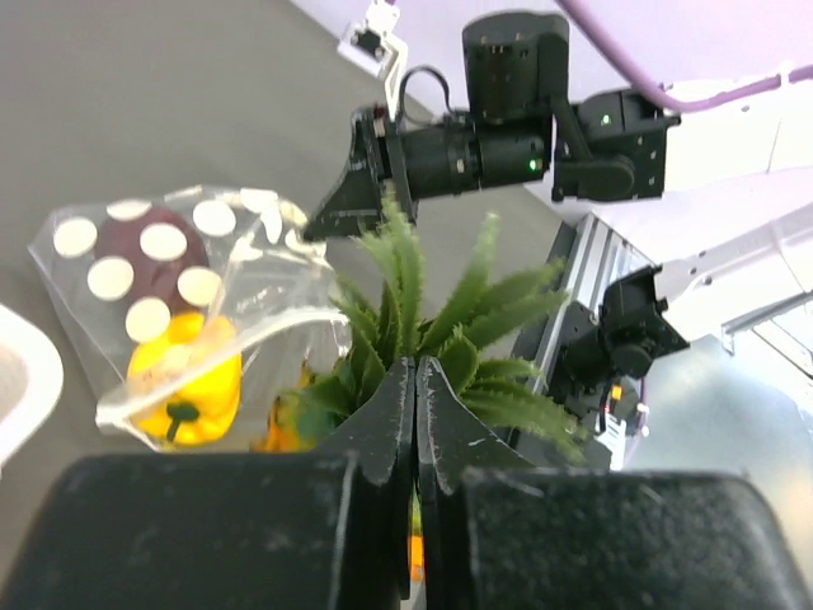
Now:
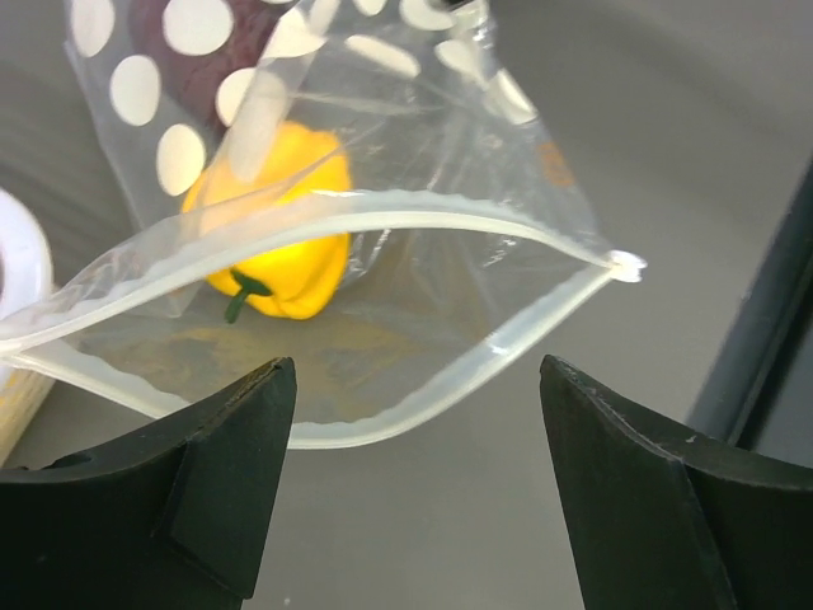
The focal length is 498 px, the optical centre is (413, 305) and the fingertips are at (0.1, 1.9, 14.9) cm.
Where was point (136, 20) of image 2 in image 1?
[116, 239]
